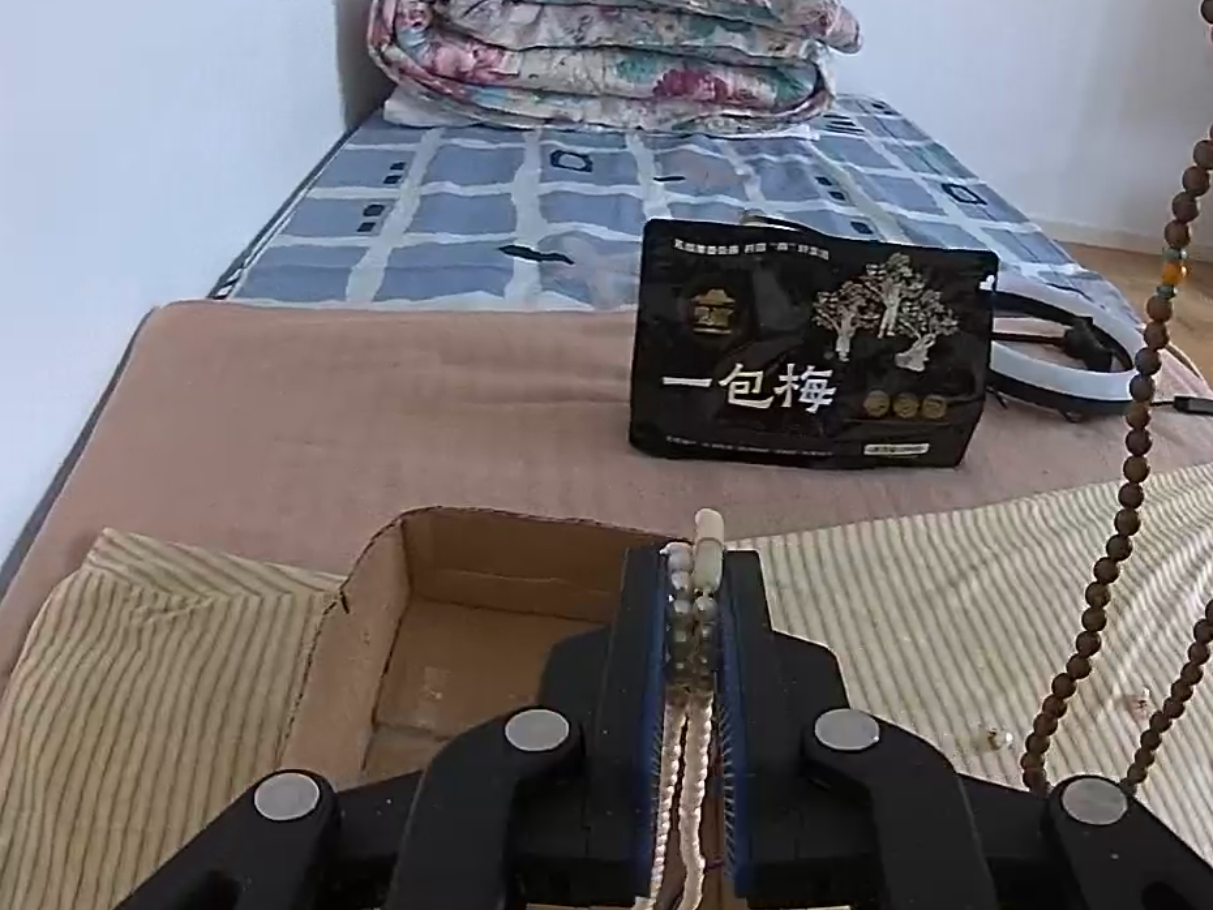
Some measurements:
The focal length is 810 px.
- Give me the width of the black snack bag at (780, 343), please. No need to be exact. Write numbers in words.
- one hundred forty-nine millimetres
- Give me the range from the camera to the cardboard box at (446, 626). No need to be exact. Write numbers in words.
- three hundred sixty-nine millimetres
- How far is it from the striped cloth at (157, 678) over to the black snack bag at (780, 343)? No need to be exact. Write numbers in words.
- four hundred seven millimetres
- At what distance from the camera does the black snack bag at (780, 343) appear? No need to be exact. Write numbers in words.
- five hundred three millimetres
